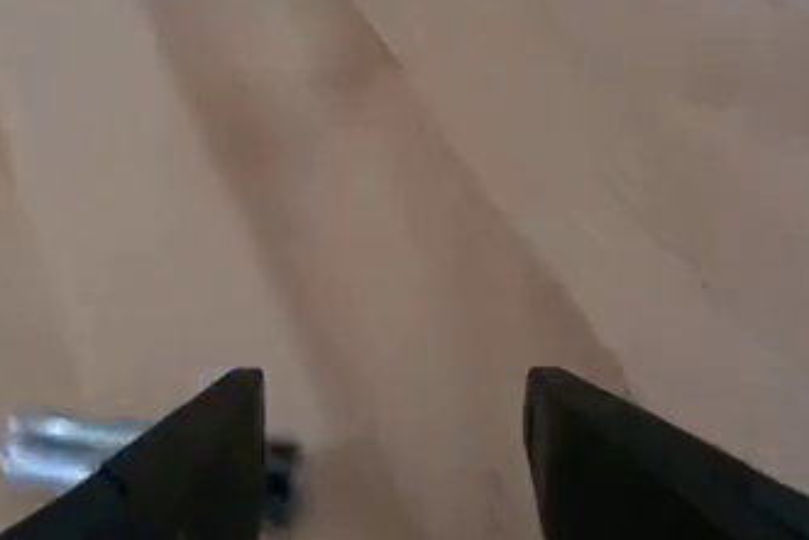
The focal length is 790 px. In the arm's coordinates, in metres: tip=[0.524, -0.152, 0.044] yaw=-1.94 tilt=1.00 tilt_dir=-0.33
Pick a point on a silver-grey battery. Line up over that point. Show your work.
Silver-grey battery: at (72, 453)
Going straight down, the gripper lands at: (387, 481)
Error right in the image ≈ -0.053 m
Error up in the image ≈ 0.005 m
Image right, in the arm's axes = (cos(yaw), sin(yaw)) = (cos(-1.94), sin(-1.94)) = (-0.361, -0.933)
Image up, in the arm's axes = (-sin(yaw), cos(yaw)) = (0.933, -0.361)
Move = error right × image right + error up × image up = -0.053 × (-0.361, -0.933) + 0.005 × (0.933, -0.361) = (0.024, 0.048) m
Target = tip + move = (0.524, -0.152) + (0.024, 0.048) = (0.548, -0.104) m
Distance to move = √(0.024² + 0.048²) = 0.054 m
Lined up already (within 0.02 m)? 0.054 ≥ 0.02, so no
